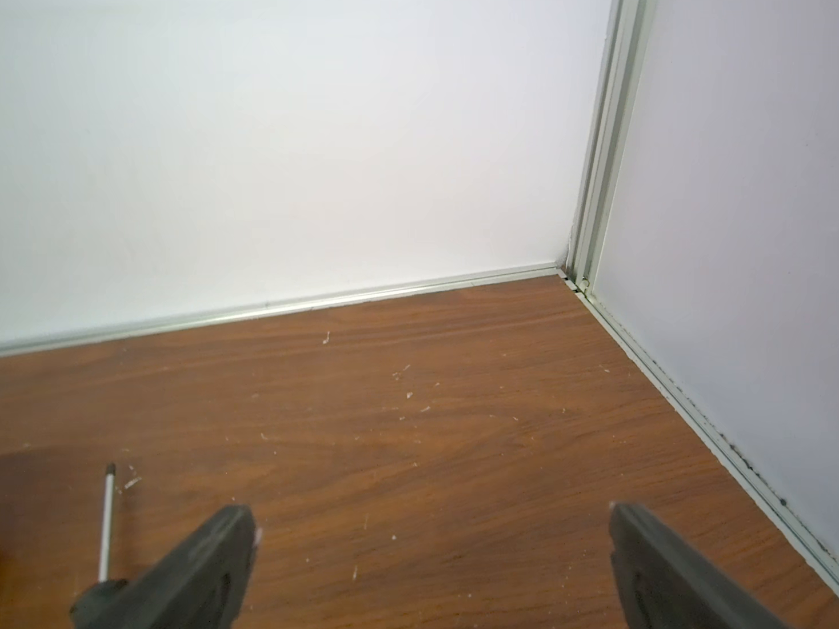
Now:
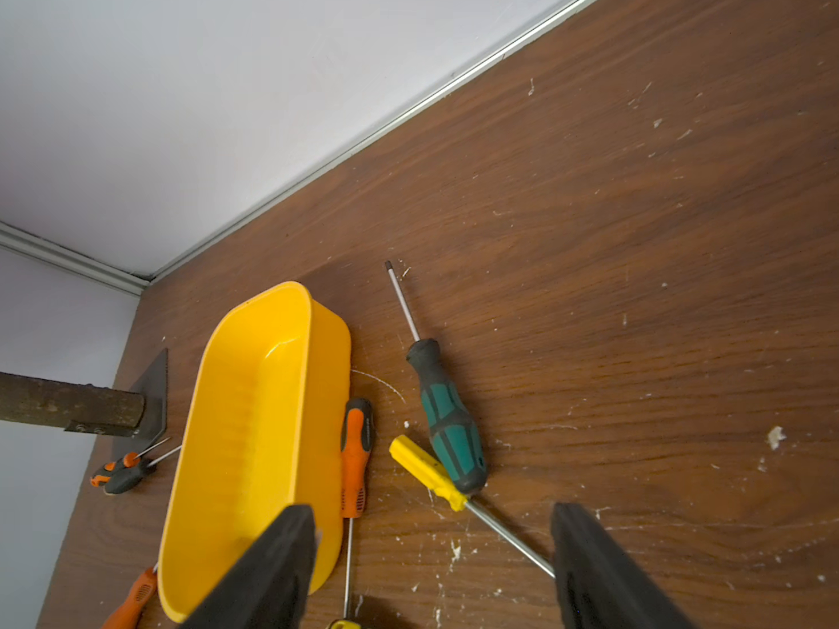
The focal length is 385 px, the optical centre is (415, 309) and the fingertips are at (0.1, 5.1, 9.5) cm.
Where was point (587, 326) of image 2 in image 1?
[319, 577]
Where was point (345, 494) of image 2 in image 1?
out of view
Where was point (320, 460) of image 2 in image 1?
out of view
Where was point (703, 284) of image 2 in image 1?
[423, 541]
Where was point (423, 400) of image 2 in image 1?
out of view
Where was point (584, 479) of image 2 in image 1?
out of view
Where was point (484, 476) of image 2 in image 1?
out of view
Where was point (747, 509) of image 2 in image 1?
out of view
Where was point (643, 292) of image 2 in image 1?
[376, 543]
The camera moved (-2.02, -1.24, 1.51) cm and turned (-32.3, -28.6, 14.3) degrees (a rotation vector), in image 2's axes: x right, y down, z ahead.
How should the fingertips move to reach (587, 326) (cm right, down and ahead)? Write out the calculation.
In image 1: (319, 577)
Lens distortion: small, but non-square pixels can throw off triangulation
Depth: about 25.8 cm
Right of the camera = (x - centre x) * depth / focal length = (587 - 415) * 25.8 / 385 = 11.5 cm
Down from the camera = (y - centre y) * depth / focal length = (326 - 309) * 25.8 / 385 = 1.1 cm
Offset = (right, down, depth) - fingertips = (11.5, 1.1, 25.8) - (0.1, 5.1, 9.5) = (11.4, -4.0, 16.3) cm
Between the fingers? no
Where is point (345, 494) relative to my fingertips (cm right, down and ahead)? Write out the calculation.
In image 1: out of view, so can't triangulate
Depth: about 30.1 cm
Right of the camera: about -5.5 cm
Down from the camera: about 13.6 cm
Offset = (right, down, depth) - fingertips = (-5.5, 13.6, 30.1) - (0.1, 5.1, 9.5) = (-5.6, 8.5, 20.6) cm
Between the fingers? no
